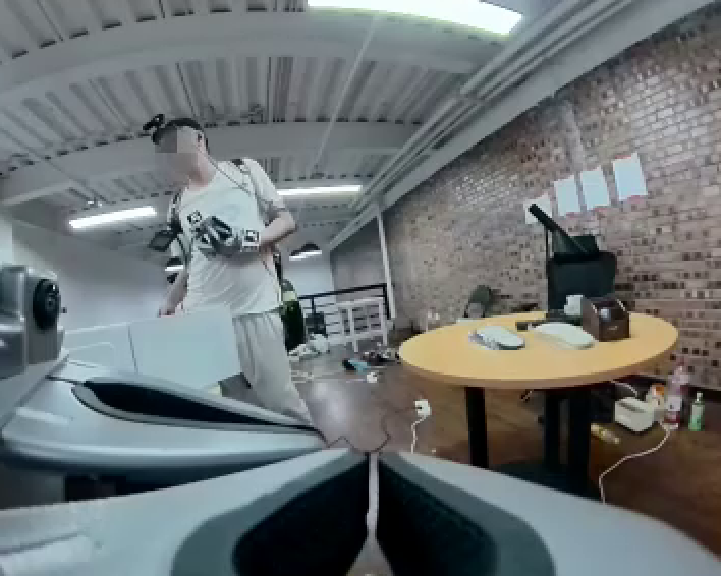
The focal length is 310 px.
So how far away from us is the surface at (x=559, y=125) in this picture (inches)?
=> It's 81.8 inches away.
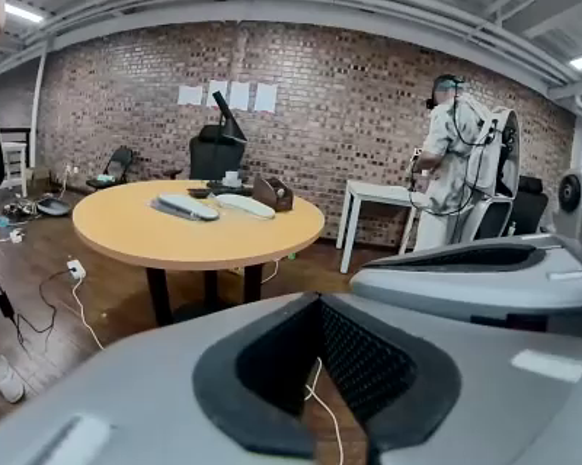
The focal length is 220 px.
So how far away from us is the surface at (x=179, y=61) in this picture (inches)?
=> It's 75.2 inches away.
